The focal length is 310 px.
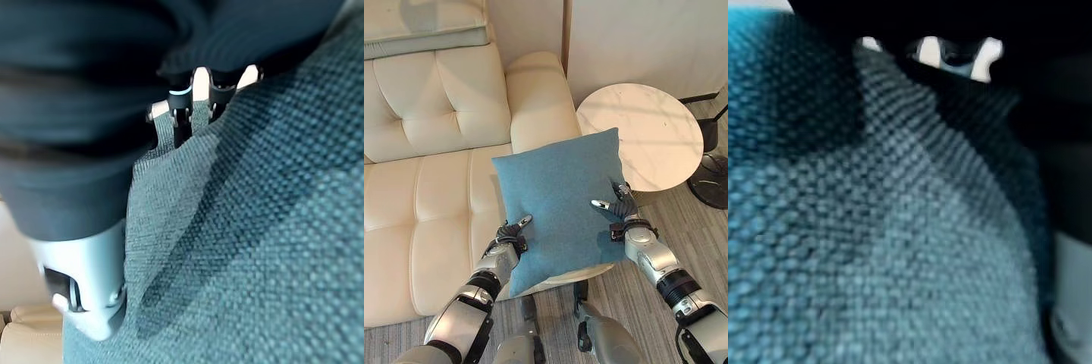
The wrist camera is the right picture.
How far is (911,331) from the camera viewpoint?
0.065 meters

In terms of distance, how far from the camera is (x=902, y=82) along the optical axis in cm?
7.9

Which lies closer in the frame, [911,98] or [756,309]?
[756,309]

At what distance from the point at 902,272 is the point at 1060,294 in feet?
0.136

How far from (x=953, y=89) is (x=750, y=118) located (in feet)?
0.156

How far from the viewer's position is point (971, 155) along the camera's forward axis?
0.258 ft

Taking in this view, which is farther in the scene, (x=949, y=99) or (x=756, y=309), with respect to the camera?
(x=949, y=99)

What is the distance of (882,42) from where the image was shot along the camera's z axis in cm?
8.7

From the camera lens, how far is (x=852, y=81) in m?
0.076

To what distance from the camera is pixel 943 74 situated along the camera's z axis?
8.3cm

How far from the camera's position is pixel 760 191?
6.5 centimetres

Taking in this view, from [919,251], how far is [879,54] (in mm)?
50

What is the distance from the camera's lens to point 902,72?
0.080 metres

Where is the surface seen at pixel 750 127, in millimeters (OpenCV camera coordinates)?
(-32, -11, 68)

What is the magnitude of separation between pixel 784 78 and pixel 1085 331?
93 millimetres

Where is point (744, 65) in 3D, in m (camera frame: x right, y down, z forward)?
(-0.036, -0.025, 0.072)

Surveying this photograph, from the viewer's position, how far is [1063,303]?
7.4 cm

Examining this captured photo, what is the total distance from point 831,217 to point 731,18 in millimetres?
53

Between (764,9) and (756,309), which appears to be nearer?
(756,309)

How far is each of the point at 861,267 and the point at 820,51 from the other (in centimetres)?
5.2

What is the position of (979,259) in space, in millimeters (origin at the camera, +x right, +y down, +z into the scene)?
(17, 19, 74)
